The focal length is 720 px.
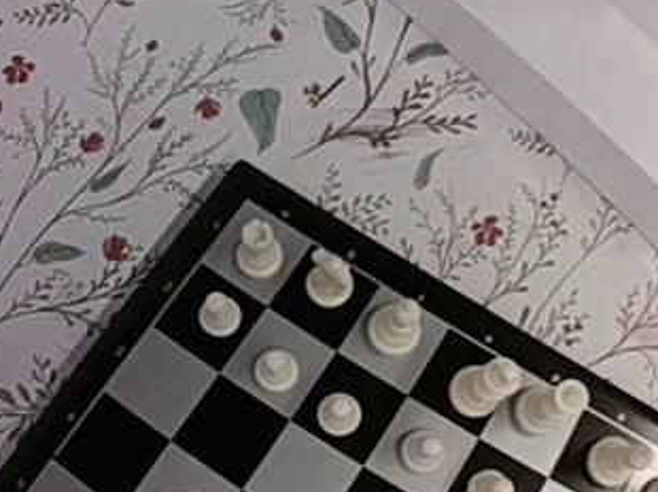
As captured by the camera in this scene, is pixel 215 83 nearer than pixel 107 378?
No

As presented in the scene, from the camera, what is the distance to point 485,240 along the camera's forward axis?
0.31m

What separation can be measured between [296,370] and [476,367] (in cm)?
6.7

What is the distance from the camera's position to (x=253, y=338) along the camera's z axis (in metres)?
0.27

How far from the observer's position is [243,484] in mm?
253

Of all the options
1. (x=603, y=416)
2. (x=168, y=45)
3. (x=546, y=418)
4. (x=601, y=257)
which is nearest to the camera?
(x=546, y=418)

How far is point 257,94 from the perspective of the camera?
1.080ft

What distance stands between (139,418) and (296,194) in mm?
110

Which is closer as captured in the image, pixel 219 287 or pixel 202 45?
pixel 219 287

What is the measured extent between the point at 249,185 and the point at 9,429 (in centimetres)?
14.2

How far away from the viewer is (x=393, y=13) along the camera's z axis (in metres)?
0.35

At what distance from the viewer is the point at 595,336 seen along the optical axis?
29.7 cm

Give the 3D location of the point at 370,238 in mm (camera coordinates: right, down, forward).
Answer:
(17, -3, 291)

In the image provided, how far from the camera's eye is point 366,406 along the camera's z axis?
0.27 m

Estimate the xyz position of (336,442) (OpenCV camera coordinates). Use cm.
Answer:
(0.2, 7.2, 26.0)

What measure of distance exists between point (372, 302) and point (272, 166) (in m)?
0.08

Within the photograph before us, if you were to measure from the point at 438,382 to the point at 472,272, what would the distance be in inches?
2.25

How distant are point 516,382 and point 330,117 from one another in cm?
15.4

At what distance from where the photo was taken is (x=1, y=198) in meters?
0.30

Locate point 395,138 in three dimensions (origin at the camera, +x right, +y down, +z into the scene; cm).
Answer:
(3.0, -4.9, 32.6)

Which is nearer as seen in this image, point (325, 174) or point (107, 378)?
point (107, 378)

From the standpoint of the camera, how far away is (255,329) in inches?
10.76

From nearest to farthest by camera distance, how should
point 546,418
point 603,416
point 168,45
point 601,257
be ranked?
point 546,418 < point 603,416 < point 601,257 < point 168,45
